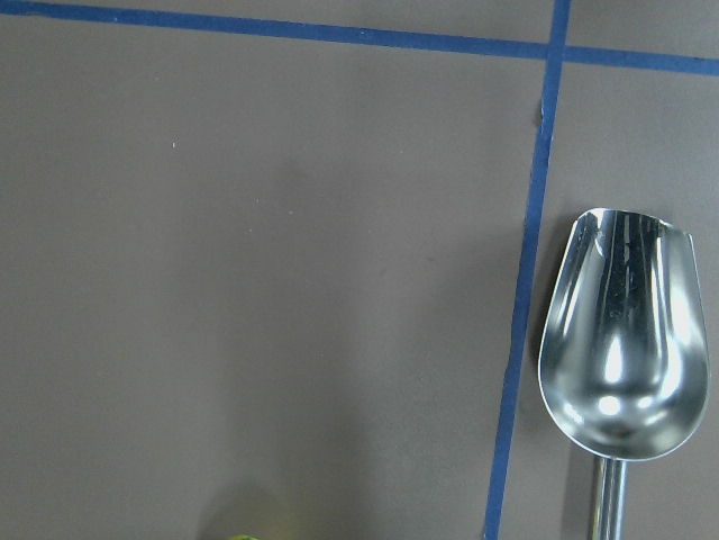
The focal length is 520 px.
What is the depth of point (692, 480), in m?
0.34
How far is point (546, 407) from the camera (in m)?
0.34
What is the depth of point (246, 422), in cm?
35.6
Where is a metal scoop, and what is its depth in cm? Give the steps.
Pixel: (622, 354)
Edge pixels: (624, 212), (624, 478)
Size in the image = 478 - 212 = 266 px
Physical size: about 17.5 cm
Distance = focal length * physical size / size in the image = 520 * 17.5 / 266 = 34.2 cm
